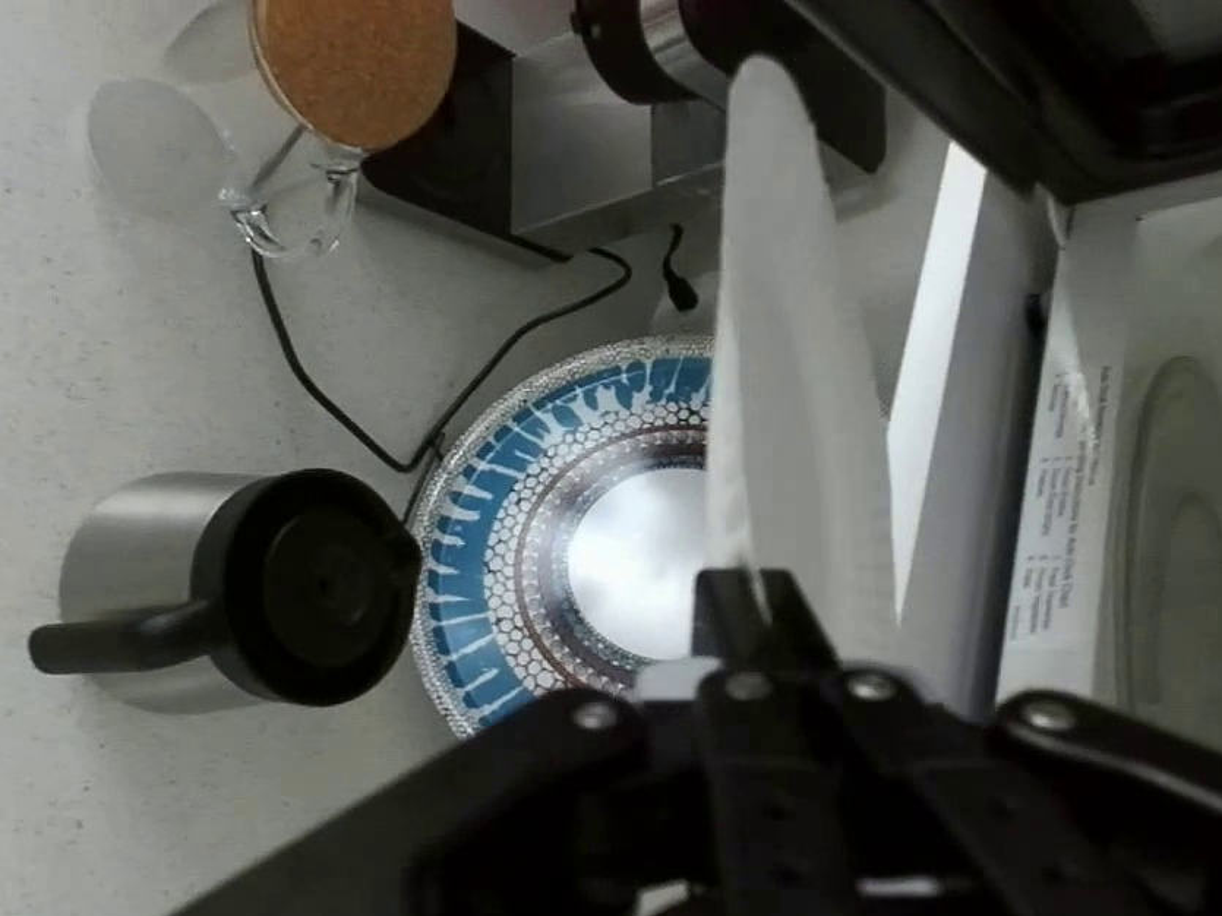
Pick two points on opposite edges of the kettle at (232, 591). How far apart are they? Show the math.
Physical size ~ 21.5 cm
Edges: (60, 595), (413, 587)
Apparent size = sqrt((413 - 60)**2 + (595 - 587)**2) = 353 px
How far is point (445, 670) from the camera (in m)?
0.813
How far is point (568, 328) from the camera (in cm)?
103.5
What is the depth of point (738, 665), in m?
0.136
